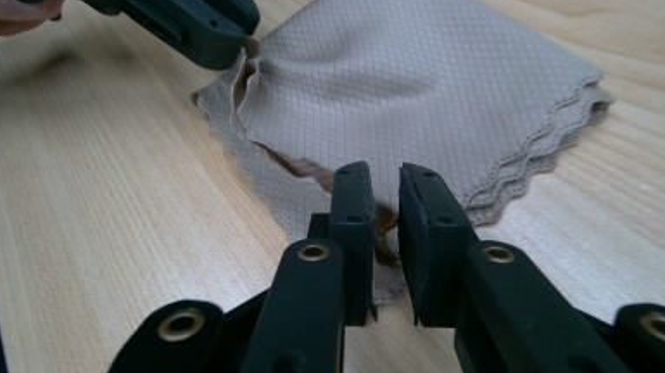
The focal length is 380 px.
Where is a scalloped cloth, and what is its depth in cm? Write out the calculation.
Position in the image: (398, 76)
Edge pixels: (272, 209), (513, 21)
Apparent size = sqrt((513 - 272)^2 + (209 - 21)^2) = 306 px
True size ≈ 12.6 cm
Distance = focal length * true size / apparent size = 380 * 12.6 / 306 = 15.6 cm
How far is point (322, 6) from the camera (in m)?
0.178
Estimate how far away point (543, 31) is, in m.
0.163
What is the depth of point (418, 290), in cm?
7.8
